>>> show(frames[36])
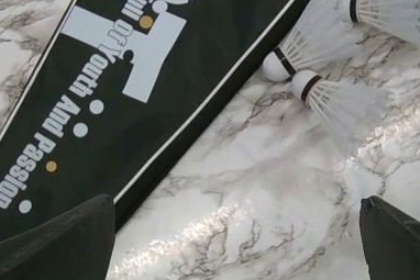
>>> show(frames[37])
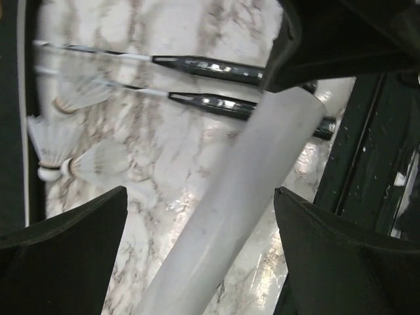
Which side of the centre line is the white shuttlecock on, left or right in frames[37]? Left.
